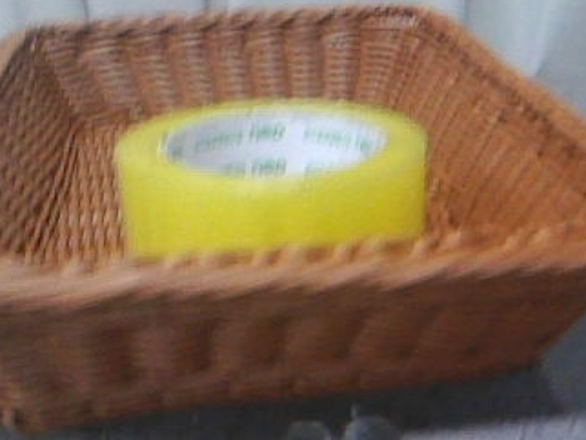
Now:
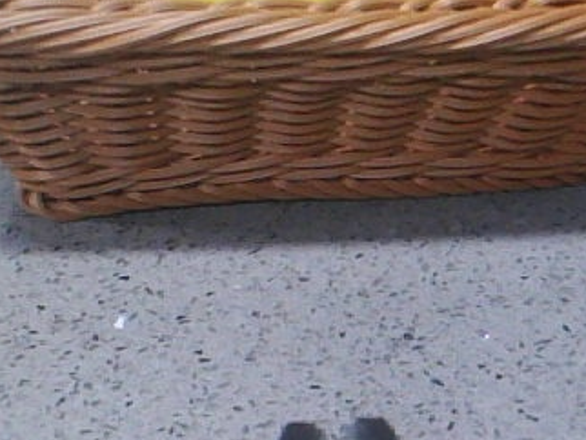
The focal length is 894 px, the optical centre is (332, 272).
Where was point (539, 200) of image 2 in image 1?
[473, 393]
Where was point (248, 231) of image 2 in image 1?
[208, 435]
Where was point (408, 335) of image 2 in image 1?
out of view
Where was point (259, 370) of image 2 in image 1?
out of view
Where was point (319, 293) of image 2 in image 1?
out of view
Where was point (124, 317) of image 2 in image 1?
out of view
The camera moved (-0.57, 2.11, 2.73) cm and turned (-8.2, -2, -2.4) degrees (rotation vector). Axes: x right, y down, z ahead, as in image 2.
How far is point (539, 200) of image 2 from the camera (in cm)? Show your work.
In image 1: (473, 393)
Lens distortion: small
With the camera's turn undone = (473, 393) rotated by (8.2, 2, 2.4) degrees = (501, 271)
Shift in y = 271 - 200 = 71 px
Pixels from centre = 271 - 272 = -1 px
Depth = (focal length · move down - pixels from centre · move ahead) / shift = (894 · 2.11 - (-1) · 2.73) / 71 = (1886.34 - (-2.73)) / 71 = 1889.07 / 71 = 26.6 cm
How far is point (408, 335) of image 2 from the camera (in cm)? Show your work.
In image 1: out of view, so can't triangulate
Depth by eye ≈ 21.3 cm
